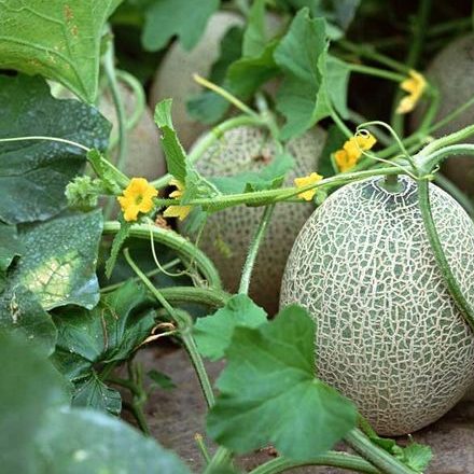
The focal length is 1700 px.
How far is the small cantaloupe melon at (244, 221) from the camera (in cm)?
125.7
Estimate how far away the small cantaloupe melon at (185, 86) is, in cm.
143.8
